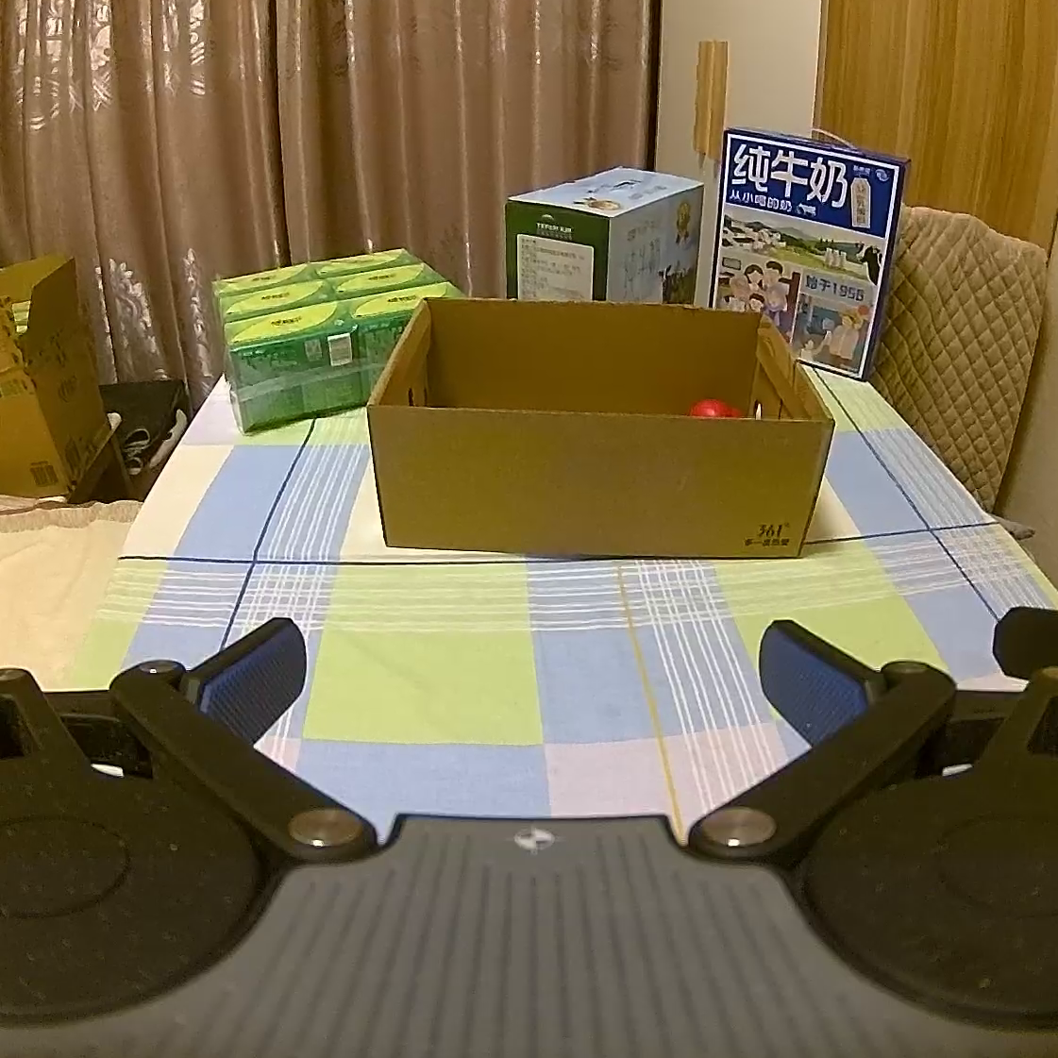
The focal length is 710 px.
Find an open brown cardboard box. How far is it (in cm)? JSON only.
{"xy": [599, 478], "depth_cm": 50.2}
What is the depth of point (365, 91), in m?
1.43
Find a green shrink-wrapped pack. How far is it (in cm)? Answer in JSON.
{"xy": [311, 336], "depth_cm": 66.8}
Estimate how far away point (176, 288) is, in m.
1.65
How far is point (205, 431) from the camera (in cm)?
69.1
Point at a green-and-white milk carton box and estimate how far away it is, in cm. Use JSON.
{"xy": [599, 246], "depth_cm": 68.1}
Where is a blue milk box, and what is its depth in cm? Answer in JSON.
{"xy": [807, 251], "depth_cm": 78.1}
